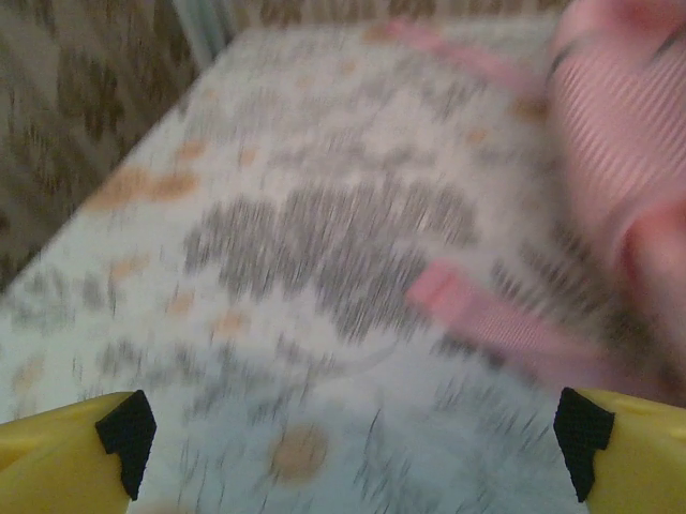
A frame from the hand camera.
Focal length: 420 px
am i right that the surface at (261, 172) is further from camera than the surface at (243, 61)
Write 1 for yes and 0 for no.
0
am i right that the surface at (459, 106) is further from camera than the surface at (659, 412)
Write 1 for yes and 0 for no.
1
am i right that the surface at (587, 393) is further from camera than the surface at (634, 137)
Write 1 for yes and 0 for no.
0
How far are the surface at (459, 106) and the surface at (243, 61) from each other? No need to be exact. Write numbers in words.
Two hundred twelve millimetres
